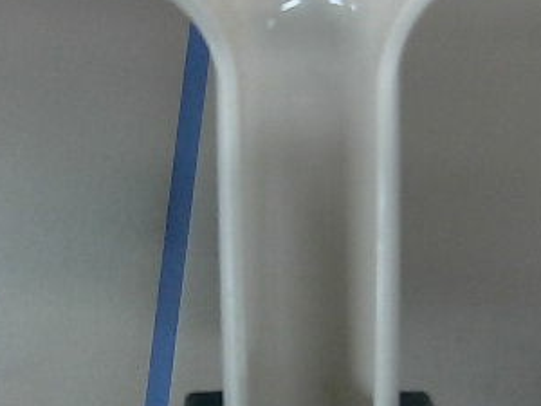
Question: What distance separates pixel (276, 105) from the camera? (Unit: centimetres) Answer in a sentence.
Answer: Pixel (276, 105) appears at a camera distance of 16.3 cm.

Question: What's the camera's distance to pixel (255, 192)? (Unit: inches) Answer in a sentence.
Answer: The z-distance from the camera to pixel (255, 192) is 6.4 in.

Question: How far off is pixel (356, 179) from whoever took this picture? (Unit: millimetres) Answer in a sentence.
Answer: The estimated depth of pixel (356, 179) from the camera is 162 mm.

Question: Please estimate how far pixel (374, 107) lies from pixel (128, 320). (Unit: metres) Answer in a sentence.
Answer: distance from pixel (374, 107) to pixel (128, 320) is roughly 0.198 m

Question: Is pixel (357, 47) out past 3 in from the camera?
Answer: Yes

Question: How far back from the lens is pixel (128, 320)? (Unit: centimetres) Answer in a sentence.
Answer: The distance between the lens and pixel (128, 320) is 33.2 cm.

